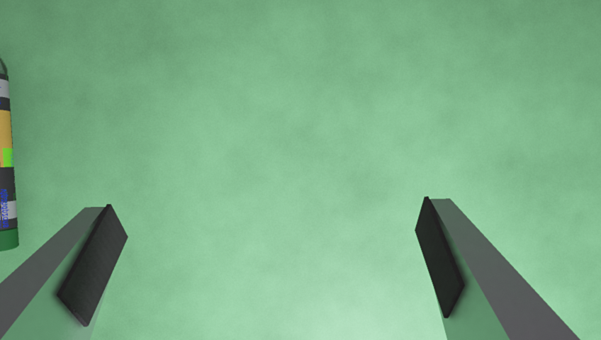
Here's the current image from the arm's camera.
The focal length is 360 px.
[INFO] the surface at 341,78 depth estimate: 239 mm
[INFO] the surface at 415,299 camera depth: 246 mm
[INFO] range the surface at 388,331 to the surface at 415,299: 29 mm
